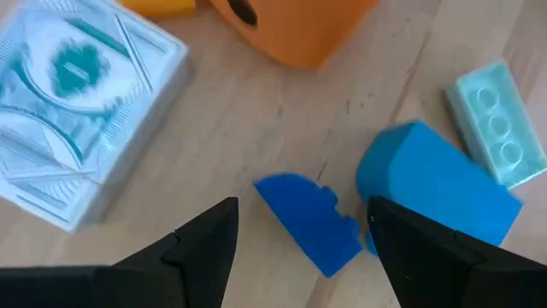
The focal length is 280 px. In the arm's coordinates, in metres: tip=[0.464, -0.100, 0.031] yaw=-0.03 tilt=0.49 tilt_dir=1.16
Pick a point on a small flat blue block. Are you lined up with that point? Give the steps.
Small flat blue block: pixel (309, 220)
Going straight down, the gripper lands at: (301, 205)
Gap right in the image ~ 0.003 m
Gap up in the image ~ -0.006 m
Image right, in the arm's axes = (cos(yaw), sin(yaw)) = (cos(-0.03), sin(-0.03)) = (1.000, -0.030)
Image up, in the arm's axes = (-sin(yaw), cos(yaw)) = (0.030, 1.000)
Move = gap right * image right + gap up * image up = 0.003 * (1.000, -0.030) + (-0.006) * (0.030, 1.000) = (0.003, -0.006) m
Target = tip + move = (0.464, -0.100) + (0.003, -0.006) = (0.467, -0.106) m
Distance to move = sqrt(0.003**2 + (-0.006)**2) = 0.007 m
Lined up (within 0.02 m)? 0.007 < 0.02, so yes
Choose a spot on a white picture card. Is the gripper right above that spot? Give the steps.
White picture card: pixel (77, 111)
Going straight down, the gripper lands at: (301, 205)
Gap right in the image ~ -0.089 m
Gap up in the image ~ 0.036 m
Image right, in the arm's axes = (cos(yaw), sin(yaw)) = (cos(-0.03), sin(-0.03)) = (1.000, -0.030)
Image up, in the arm's axes = (-sin(yaw), cos(yaw)) = (0.030, 1.000)
Move = gap right * image right + gap up * image up = -0.089 * (1.000, -0.030) + 0.036 * (0.030, 1.000) = (-0.088, 0.039) m
Target = tip + move = (0.464, -0.100) + (-0.088, 0.039) = (0.376, -0.061) m
Distance to move = sqrt((-0.088)**2 + 0.039**2) = 0.096 m
Lined up (within 0.02 m)? 0.096 >= 0.02, so no
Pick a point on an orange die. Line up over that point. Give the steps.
Orange die: pixel (294, 25)
Going straight down, the gripper lands at: (301, 205)
Gap right in the image ~ -0.006 m
Gap up in the image ~ 0.066 m
Image right, in the arm's axes = (cos(yaw), sin(yaw)) = (cos(-0.03), sin(-0.03)) = (1.000, -0.030)
Image up, in the arm's axes = (-sin(yaw), cos(yaw)) = (0.030, 1.000)
Move = gap right * image right + gap up * image up = -0.006 * (1.000, -0.030) + 0.066 * (0.030, 1.000) = (-0.004, 0.066) m
Target = tip + move = (0.464, -0.100) + (-0.004, 0.066) = (0.460, -0.034) m
Distance to move = sqrt((-0.004)**2 + 0.066**2) = 0.066 m
Lined up before moving (within 0.02 m)? 0.066 >= 0.02, so no
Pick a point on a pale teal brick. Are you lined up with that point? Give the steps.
Pale teal brick: pixel (494, 122)
Going straight down, the gripper lands at: (301, 205)
Gap right in the image ~ 0.111 m
Gap up in the image ~ 0.040 m
Image right, in the arm's axes = (cos(yaw), sin(yaw)) = (cos(-0.03), sin(-0.03)) = (1.000, -0.030)
Image up, in the arm's axes = (-sin(yaw), cos(yaw)) = (0.030, 1.000)
Move = gap right * image right + gap up * image up = 0.111 * (1.000, -0.030) + 0.040 * (0.030, 1.000) = (0.112, 0.037) m
Target = tip + move = (0.464, -0.100) + (0.112, 0.037) = (0.576, -0.063) m
Distance to move = sqrt(0.112**2 + 0.037**2) = 0.118 m
Lined up (within 0.02 m)? 0.118 >= 0.02, so no
